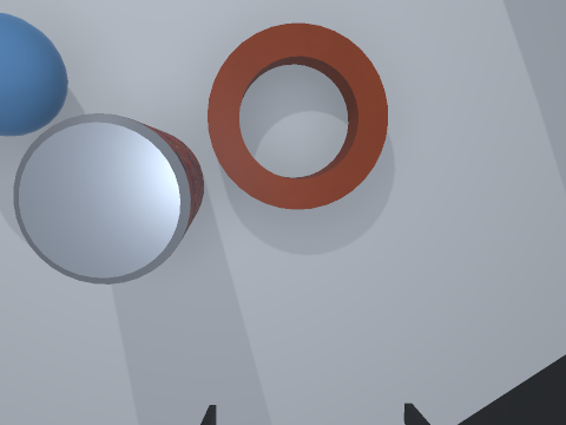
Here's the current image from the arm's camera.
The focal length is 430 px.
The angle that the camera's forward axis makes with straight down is 10 degrees.
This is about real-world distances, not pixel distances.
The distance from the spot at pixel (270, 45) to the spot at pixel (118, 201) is 5.6in.
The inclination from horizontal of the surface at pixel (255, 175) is 0 degrees.
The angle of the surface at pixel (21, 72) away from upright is 50 degrees.
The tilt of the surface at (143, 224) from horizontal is 0 degrees.
